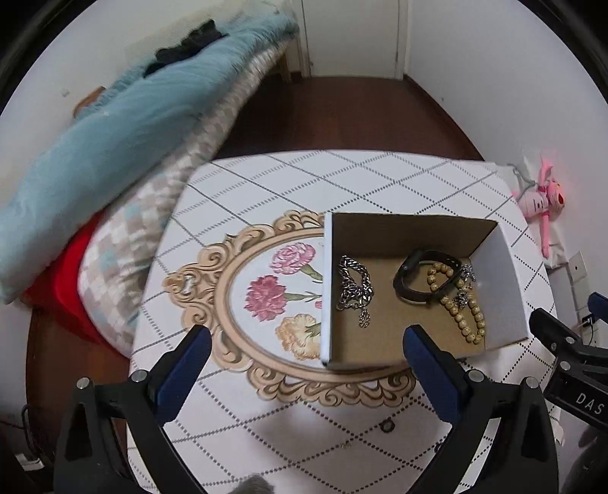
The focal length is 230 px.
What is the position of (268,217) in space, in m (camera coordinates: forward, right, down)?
(0.279, -0.046, -0.050)

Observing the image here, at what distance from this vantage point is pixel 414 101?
4.279 ft

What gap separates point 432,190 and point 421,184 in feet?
0.06

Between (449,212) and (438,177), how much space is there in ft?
0.23

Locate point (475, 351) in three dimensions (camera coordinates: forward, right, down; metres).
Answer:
(0.176, 0.172, 0.094)

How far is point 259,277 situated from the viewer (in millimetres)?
242

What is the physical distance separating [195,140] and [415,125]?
1257 mm

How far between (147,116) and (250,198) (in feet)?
0.84

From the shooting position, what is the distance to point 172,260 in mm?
263

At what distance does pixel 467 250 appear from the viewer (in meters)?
0.21

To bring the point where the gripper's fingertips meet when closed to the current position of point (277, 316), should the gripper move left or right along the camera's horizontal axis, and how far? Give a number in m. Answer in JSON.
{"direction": "left", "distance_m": 0.027}

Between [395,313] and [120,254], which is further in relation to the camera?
[120,254]

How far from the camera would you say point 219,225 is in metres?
0.28

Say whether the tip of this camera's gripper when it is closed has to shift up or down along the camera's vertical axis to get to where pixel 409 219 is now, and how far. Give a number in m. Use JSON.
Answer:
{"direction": "up", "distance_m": 0.068}

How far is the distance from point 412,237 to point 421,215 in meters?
0.03

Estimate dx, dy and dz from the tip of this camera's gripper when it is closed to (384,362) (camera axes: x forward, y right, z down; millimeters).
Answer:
(51, 69, 56)

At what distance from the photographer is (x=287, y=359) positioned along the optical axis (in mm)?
198

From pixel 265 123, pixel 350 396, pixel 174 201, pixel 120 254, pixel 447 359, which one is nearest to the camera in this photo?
pixel 447 359

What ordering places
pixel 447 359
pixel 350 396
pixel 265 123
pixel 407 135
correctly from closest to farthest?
pixel 447 359 → pixel 350 396 → pixel 407 135 → pixel 265 123

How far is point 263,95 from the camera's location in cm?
145.8

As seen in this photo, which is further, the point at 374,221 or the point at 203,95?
the point at 203,95

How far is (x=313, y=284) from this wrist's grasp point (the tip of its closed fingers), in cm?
10.3

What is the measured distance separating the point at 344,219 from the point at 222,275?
146mm

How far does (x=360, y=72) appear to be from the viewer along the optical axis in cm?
153.4

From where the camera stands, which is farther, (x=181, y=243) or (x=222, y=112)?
(x=222, y=112)

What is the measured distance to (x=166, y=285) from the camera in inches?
9.66

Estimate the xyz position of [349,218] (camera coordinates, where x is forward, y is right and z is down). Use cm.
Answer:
(18.9, 3.6, -3.3)
